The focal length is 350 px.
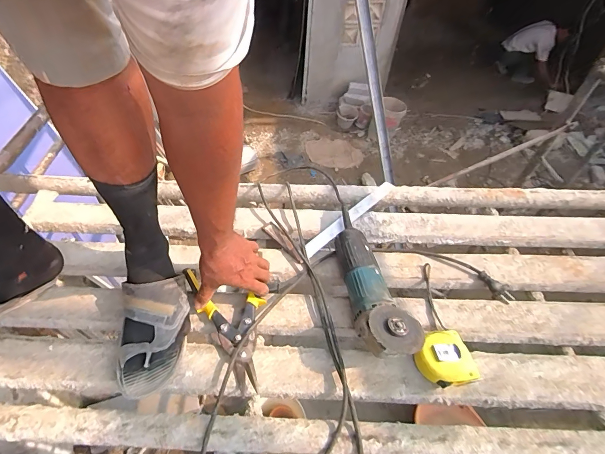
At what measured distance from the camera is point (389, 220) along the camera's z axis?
29.71 inches

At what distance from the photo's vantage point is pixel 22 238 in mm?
511

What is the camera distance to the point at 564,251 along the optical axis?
28.50 inches

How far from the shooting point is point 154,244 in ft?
1.72

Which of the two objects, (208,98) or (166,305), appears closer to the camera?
(208,98)

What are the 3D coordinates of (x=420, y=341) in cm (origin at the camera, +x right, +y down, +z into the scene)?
(15.6, 15.5, 49.5)

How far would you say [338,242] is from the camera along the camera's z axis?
2.158 feet

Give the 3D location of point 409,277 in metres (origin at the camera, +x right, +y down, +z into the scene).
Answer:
(0.192, 0.094, 0.669)

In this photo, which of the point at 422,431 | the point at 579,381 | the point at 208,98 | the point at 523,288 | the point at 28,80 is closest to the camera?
the point at 208,98

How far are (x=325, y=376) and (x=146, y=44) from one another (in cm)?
48.4

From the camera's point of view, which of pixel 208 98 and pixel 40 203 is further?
pixel 40 203

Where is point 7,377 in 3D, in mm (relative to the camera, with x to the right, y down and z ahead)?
(-435, 222, 467)

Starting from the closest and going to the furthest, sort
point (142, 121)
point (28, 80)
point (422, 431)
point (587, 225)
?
point (142, 121)
point (422, 431)
point (587, 225)
point (28, 80)

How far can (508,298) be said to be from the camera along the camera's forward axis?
0.65 metres

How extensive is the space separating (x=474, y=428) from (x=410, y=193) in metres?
0.46

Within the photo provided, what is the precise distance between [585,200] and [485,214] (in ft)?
0.76

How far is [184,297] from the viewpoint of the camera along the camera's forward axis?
1.810 ft

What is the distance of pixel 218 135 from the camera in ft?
1.09

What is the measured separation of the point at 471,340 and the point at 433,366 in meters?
0.12

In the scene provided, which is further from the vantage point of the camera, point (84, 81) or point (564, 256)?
point (564, 256)

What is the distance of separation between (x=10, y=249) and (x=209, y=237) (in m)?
0.33

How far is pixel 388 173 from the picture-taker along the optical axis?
2473 mm

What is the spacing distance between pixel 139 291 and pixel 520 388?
0.58m
